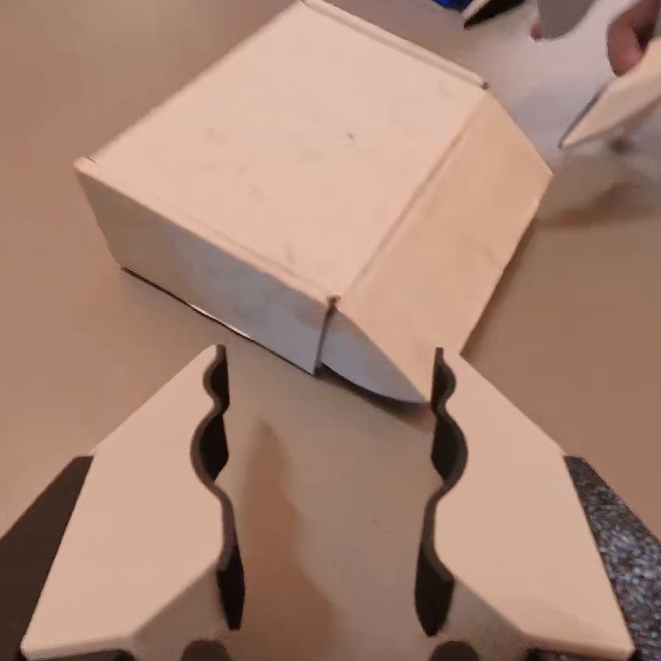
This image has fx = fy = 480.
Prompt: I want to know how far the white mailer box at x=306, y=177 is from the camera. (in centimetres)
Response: In camera coordinates, the white mailer box at x=306, y=177 has a depth of 19.4 cm.

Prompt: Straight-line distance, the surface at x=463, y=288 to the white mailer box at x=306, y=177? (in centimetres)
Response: Going straight from the surface at x=463, y=288 to the white mailer box at x=306, y=177 covers 7.7 cm.

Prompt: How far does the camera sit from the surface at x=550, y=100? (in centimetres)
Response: The z-distance from the camera to the surface at x=550, y=100 is 34.7 cm.

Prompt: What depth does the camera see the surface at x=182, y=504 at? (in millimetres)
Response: The distance from the camera to the surface at x=182, y=504 is 78 mm.

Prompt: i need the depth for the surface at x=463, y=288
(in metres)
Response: In this image, the depth of the surface at x=463, y=288 is roughly 0.202 m.

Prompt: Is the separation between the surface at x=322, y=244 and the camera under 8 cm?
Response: nope

